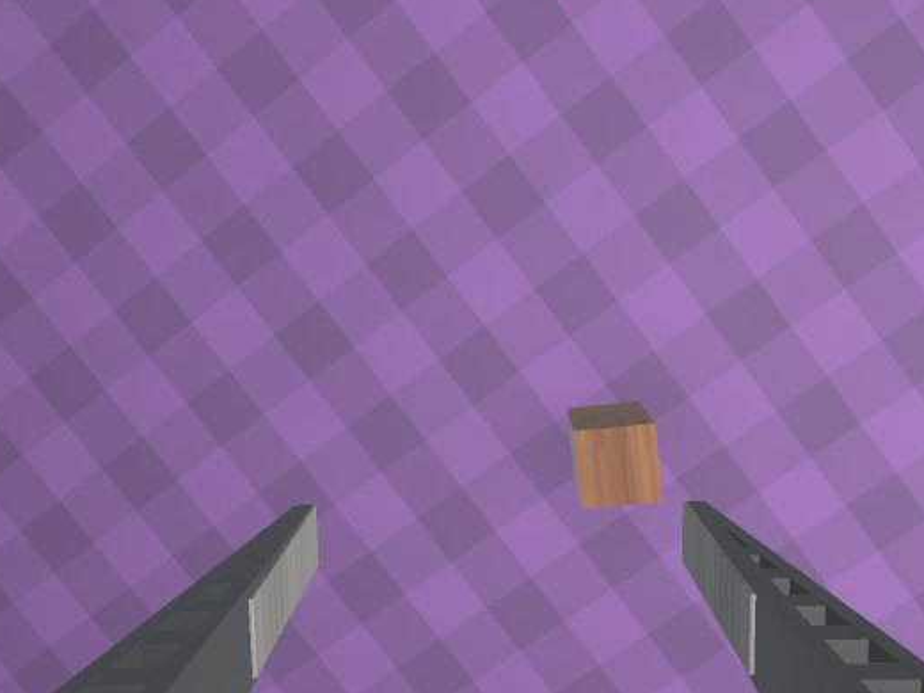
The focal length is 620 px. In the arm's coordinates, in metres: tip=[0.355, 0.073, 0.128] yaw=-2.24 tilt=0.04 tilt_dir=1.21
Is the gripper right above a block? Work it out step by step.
Block: pixel (613, 455)
Where the gripper would land: (507, 411)
Offset right in the picture ≈ 0.035 m
Offset up in the picture ≈ -0.007 m
Picture right, in the arm's axes = (cos(yaw), sin(yaw)) = (cos(-2.24), sin(-2.24)) = (-0.620, -0.784)
Picture up, in the arm's axes = (-sin(yaw), cos(yaw)) = (0.784, -0.620)
Move = offset right · picture right + offset up · picture up = 0.035 · (-0.620, -0.784) + (-0.007) · (0.784, -0.620) = (-0.027, -0.023) m
Target = tip + move = (0.355, 0.073) + (-0.027, -0.023) = (0.328, 0.050) m
Length of the move = √((-0.027)² + (-0.023)²) = 0.035 m
Lined up (within 0.02 m)? 0.035 ≥ 0.02, so no
